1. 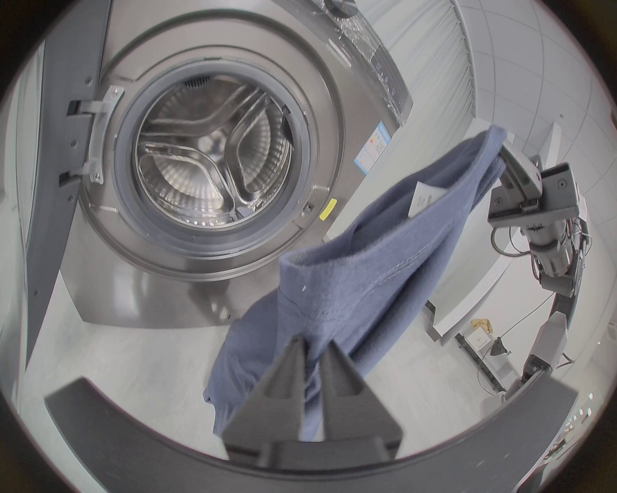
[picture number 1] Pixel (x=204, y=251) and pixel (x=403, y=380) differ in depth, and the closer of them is pixel (x=204, y=251).
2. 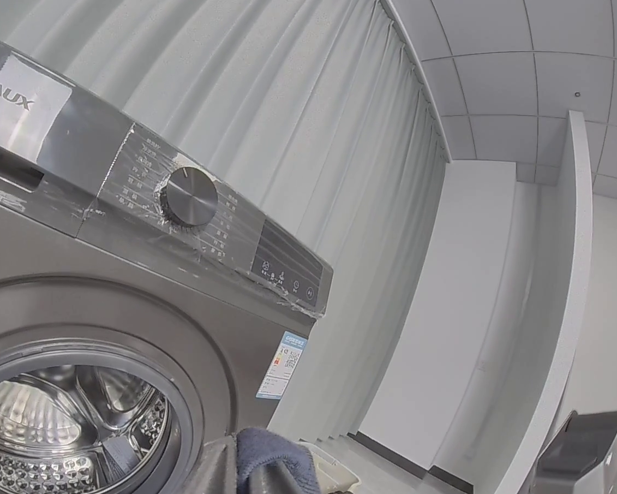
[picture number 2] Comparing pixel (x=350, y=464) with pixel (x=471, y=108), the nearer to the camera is pixel (x=350, y=464).
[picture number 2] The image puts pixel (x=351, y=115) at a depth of 1.486 m.
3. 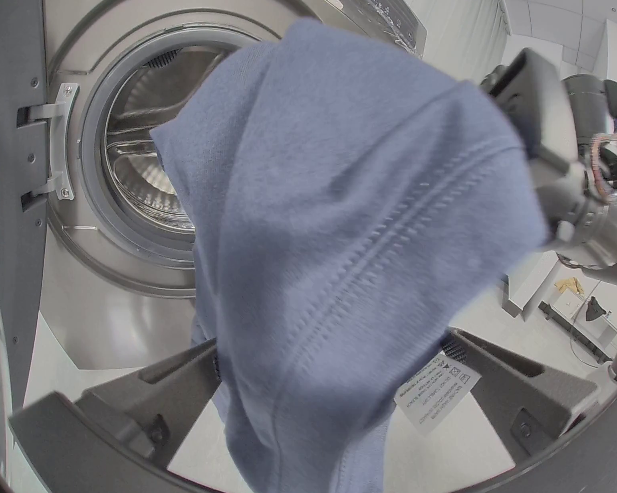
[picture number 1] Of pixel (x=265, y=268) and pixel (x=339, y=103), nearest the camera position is pixel (x=339, y=103).
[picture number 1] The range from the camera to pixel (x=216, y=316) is 0.417 m.
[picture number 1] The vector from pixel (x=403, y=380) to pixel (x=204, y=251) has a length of 1.096 m.
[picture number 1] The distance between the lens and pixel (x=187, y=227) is 0.299 m.
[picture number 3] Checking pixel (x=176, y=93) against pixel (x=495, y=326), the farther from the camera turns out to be pixel (x=495, y=326).
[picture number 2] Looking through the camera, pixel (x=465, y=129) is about 2.672 m away.
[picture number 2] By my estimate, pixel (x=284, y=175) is 1.134 m from the camera.
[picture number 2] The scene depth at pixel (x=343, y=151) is 1.439 m.
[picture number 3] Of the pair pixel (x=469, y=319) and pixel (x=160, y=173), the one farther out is pixel (x=469, y=319).
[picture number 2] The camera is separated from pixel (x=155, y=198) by 0.238 m.
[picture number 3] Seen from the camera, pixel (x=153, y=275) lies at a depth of 0.283 m.
